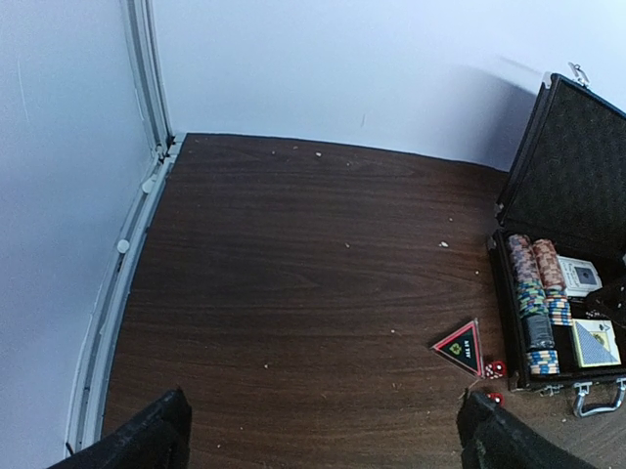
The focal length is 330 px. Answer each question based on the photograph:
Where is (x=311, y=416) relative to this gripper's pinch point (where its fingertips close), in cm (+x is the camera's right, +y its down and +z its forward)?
(-1.0, 10.0, 17.0)

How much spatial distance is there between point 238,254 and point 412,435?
0.256 metres

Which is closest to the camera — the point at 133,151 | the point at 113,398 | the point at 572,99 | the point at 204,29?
the point at 113,398

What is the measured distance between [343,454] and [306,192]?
0.994 ft

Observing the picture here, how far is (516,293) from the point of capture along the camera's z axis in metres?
0.335

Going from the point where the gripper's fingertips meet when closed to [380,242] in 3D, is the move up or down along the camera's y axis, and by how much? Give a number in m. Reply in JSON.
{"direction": "up", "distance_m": 0.054}

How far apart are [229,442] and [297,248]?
0.213 m

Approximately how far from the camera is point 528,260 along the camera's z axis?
0.345m

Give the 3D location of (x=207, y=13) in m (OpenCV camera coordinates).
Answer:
(-0.144, -0.293, 0.331)

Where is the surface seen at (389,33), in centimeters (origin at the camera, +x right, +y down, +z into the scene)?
(8.8, -27.0, 35.9)

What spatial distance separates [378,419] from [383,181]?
30.8 centimetres

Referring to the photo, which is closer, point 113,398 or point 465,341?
point 113,398

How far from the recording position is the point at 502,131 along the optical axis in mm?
461

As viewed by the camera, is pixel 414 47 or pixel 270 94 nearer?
pixel 414 47

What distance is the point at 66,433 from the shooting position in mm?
238

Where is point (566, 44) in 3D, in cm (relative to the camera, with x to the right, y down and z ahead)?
(35.4, -28.7, 32.2)

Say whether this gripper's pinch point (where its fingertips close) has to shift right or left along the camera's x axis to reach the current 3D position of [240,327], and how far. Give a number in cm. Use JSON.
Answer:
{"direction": "left", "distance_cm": 7.9}

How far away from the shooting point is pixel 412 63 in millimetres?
390

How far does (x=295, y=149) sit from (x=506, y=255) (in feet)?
1.055

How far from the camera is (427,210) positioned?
42.8cm

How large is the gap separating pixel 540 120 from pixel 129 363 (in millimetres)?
510

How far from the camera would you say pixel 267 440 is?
0.246 meters

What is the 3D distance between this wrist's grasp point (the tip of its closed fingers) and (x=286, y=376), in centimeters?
20.4

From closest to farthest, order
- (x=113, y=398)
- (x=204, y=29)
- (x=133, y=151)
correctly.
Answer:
(x=113, y=398) → (x=204, y=29) → (x=133, y=151)

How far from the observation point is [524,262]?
13.60 inches

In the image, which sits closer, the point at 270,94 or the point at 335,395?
the point at 335,395

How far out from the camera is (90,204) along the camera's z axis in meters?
0.315
